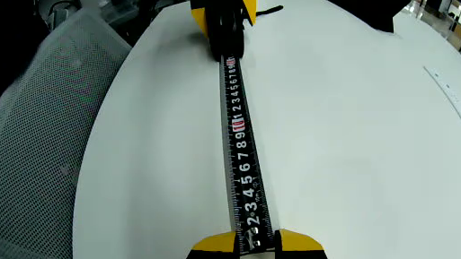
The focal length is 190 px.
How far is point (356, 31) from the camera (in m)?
0.28
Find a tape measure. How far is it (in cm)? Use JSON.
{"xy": [247, 194], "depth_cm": 13.1}
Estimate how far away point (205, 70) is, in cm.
22.2
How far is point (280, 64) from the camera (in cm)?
22.3
